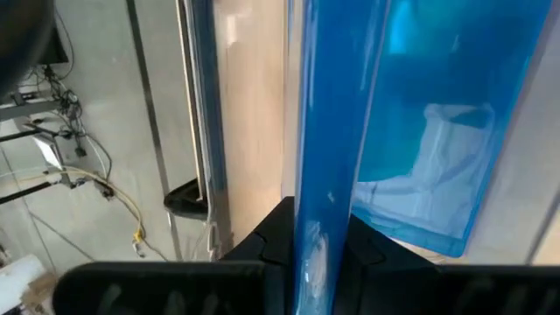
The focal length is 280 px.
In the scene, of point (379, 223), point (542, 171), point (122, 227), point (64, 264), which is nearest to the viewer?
point (542, 171)

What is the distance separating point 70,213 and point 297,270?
4.094m

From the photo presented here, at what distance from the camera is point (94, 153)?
248.1 centimetres

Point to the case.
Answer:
(325, 139)

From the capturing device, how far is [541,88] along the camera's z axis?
15.6 cm

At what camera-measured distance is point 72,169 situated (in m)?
2.757

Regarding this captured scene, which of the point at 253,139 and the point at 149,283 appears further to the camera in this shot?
the point at 253,139

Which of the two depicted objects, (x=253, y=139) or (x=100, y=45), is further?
(x=100, y=45)

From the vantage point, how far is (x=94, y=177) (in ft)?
8.526

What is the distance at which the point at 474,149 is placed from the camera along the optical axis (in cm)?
18.2

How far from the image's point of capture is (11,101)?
90.18 inches

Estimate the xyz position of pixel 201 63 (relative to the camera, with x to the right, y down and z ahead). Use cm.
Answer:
(-7.6, -9.1, 26.6)

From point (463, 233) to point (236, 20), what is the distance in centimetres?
24.6

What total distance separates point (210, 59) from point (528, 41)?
235 mm

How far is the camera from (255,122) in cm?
27.1

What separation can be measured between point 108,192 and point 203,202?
107.49 inches

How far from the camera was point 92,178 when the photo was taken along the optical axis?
103.04 inches

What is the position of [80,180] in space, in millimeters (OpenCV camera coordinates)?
(-2024, 205, 2808)
